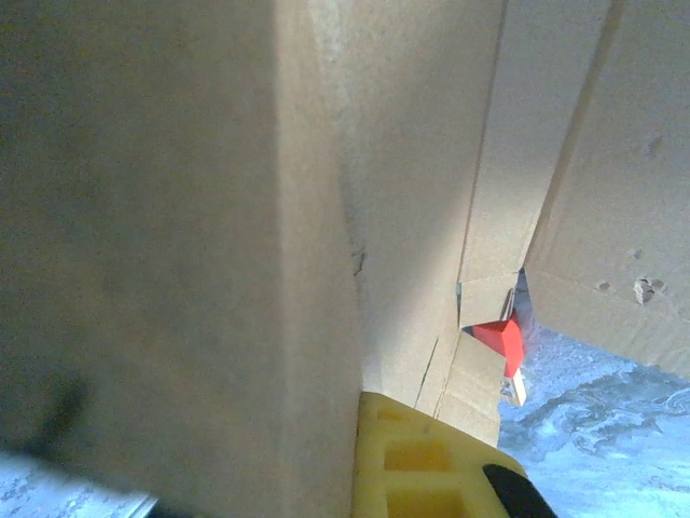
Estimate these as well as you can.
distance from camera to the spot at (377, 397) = 9 centimeters
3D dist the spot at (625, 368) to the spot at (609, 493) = 21 centimeters
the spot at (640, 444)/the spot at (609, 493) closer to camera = the spot at (640, 444)
